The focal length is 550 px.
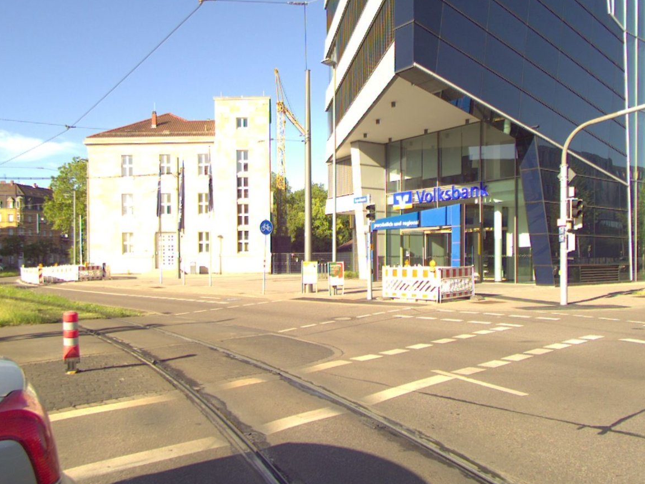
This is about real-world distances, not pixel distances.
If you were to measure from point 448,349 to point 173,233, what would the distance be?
4477cm

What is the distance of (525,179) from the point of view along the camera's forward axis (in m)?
25.4

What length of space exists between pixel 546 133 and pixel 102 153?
39.0 meters

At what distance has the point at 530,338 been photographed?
388 inches

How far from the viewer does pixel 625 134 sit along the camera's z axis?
30.3 metres

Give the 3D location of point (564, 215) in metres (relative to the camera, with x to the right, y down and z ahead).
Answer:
(7.05, -0.74, 17.28)

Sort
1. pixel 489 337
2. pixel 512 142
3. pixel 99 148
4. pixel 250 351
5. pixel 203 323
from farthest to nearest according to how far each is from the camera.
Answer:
pixel 99 148
pixel 512 142
pixel 203 323
pixel 489 337
pixel 250 351

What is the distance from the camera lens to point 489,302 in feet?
53.5

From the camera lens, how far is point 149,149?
50.2 m

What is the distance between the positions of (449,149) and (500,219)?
4.63 m

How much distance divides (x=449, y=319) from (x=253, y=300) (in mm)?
7899

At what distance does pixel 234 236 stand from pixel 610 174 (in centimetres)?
2998

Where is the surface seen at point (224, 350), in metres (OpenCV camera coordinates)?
(-1.57, 1.67, 8.66)

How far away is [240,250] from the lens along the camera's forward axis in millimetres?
49137

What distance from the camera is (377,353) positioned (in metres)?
8.42

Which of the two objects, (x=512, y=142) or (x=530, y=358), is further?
(x=512, y=142)

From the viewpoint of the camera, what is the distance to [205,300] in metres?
19.0

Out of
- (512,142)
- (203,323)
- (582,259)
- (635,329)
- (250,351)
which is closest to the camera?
(250,351)

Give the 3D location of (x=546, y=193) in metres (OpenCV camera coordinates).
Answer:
(9.49, -1.99, 25.14)

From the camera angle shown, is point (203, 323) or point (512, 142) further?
point (512, 142)

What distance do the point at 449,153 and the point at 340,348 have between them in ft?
81.9

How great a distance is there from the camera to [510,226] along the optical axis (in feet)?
102

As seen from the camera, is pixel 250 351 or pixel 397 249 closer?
pixel 250 351
